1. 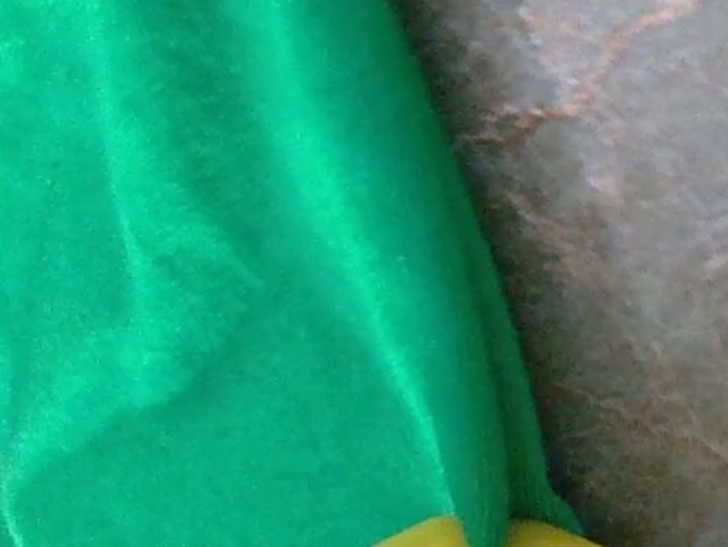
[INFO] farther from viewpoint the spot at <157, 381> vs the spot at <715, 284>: The spot at <157, 381>
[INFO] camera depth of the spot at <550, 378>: 8.8 cm
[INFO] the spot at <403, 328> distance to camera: 8.9 cm
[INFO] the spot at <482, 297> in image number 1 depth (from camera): 8.9 cm
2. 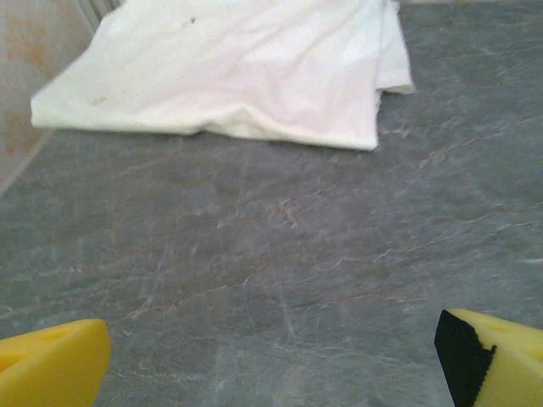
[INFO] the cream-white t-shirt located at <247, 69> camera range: 29.0 cm
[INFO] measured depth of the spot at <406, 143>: 24.0 cm
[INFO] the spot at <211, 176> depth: 24.2 cm
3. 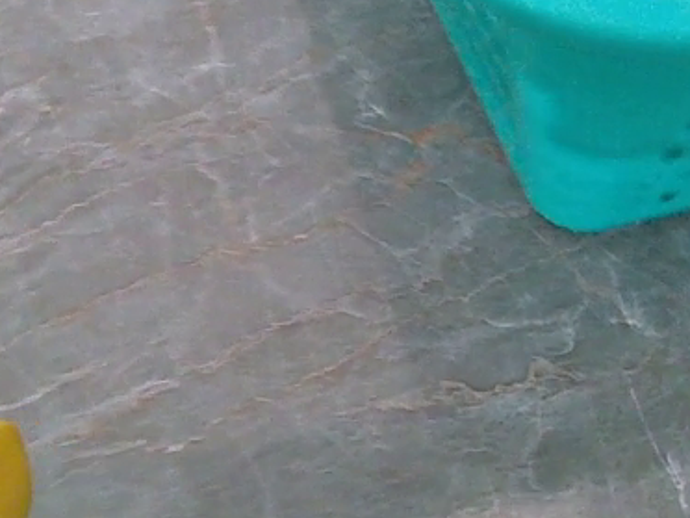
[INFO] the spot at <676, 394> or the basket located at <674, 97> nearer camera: The basket located at <674, 97>
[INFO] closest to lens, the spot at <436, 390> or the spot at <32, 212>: The spot at <436, 390>
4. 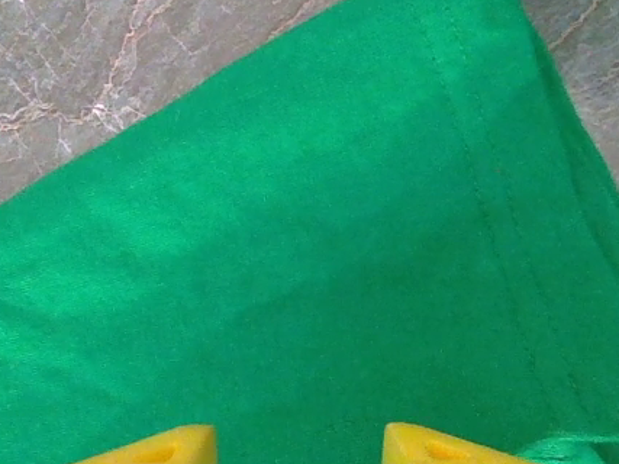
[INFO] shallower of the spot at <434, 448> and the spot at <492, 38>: The spot at <434, 448>
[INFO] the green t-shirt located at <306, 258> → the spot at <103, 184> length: 5.8 cm
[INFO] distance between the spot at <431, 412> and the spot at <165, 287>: 7.1 cm
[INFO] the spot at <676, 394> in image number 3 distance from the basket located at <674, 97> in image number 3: 8.0 cm
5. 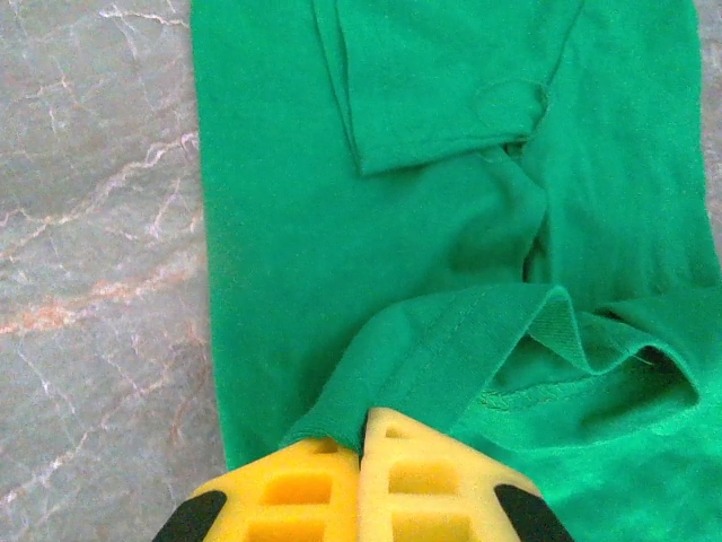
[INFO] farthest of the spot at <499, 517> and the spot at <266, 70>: The spot at <266, 70>
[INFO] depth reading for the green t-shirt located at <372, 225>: 16.7 cm
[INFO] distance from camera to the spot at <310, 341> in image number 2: 16.6 cm
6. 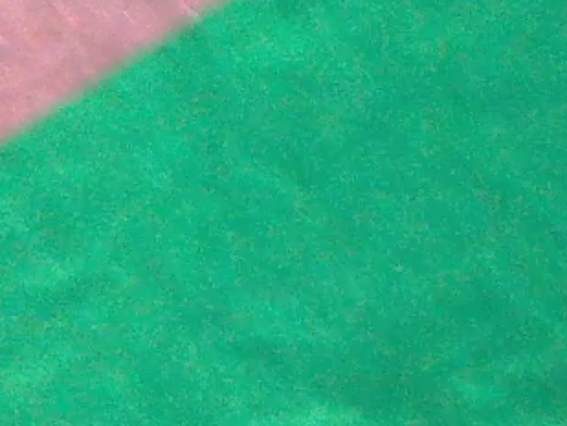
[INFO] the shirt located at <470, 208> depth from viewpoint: 17.7 cm
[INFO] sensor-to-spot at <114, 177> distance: 22.5 cm
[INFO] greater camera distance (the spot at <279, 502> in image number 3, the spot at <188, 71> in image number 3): The spot at <188, 71> in image number 3
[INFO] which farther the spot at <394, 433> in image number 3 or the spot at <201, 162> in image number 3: The spot at <201, 162> in image number 3
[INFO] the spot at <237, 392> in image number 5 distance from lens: 15.7 cm
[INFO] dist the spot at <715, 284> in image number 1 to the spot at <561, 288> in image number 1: 1.7 cm
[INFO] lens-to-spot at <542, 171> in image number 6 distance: 17.0 cm
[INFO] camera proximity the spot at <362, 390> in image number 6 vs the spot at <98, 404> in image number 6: The spot at <362, 390> in image number 6
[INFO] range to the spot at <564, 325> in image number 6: 16.5 cm
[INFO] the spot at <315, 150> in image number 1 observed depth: 9.2 cm
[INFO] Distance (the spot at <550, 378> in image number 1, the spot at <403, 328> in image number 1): 1.6 cm
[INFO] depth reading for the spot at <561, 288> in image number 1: 8.4 cm
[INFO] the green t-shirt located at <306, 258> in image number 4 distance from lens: 13.7 cm
